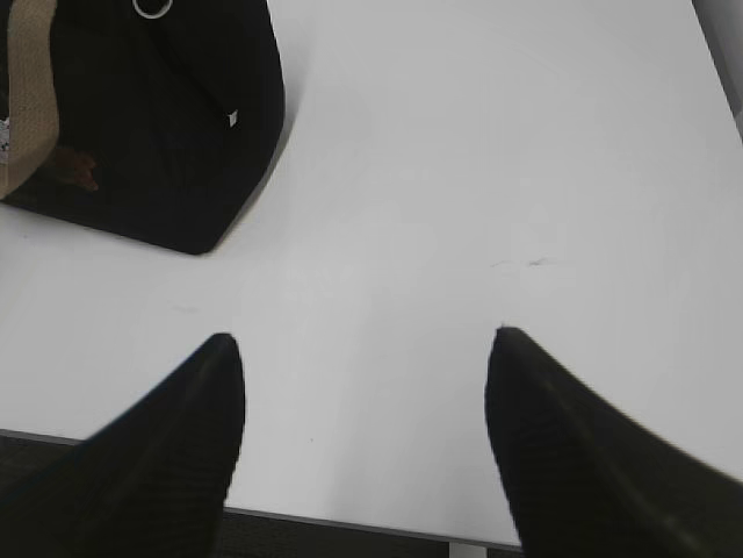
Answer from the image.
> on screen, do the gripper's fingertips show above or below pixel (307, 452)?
Above
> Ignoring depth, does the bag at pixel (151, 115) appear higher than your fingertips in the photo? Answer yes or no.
Yes
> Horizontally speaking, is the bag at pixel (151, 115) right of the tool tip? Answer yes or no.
No
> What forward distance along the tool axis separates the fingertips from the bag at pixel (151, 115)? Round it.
Roughly 0.24 meters
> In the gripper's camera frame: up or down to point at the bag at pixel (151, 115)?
Up
